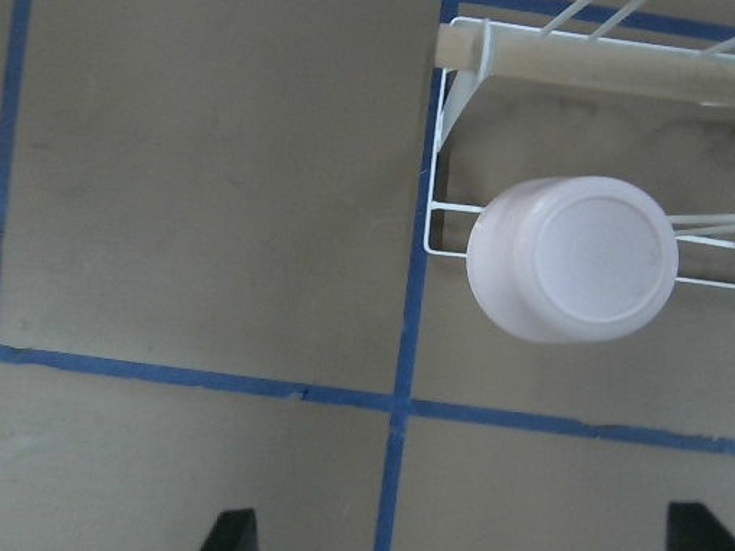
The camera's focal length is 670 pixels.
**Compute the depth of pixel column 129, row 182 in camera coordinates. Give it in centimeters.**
38.8 cm or so.

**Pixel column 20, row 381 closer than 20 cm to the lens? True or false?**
false

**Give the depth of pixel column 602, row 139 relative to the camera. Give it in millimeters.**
Around 376 mm.

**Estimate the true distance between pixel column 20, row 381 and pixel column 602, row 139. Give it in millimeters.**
358 mm or so.

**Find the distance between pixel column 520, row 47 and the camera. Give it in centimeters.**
About 20.5 cm from the camera.

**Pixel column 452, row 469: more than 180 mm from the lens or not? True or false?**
true

